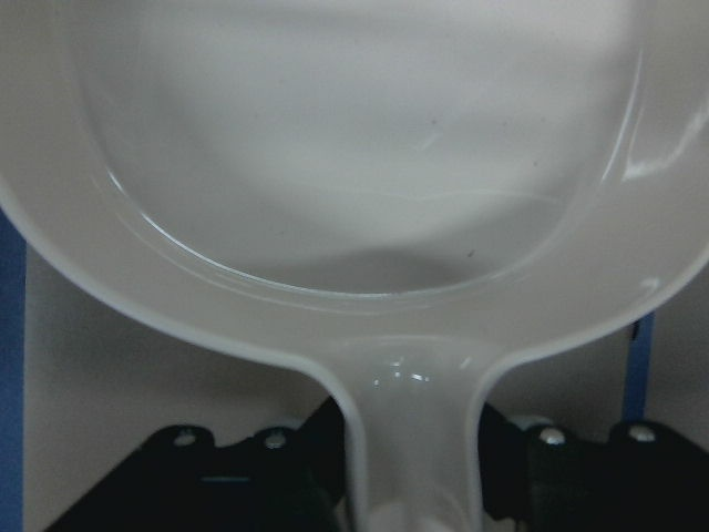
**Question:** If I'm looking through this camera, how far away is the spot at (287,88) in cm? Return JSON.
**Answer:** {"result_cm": 17.1}

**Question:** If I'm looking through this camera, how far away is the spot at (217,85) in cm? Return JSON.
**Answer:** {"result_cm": 16.8}

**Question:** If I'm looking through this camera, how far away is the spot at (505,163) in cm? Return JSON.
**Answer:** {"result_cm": 18.3}

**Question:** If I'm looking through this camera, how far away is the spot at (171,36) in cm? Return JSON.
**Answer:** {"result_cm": 16.4}

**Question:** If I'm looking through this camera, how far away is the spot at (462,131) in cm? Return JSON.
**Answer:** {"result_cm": 18.0}

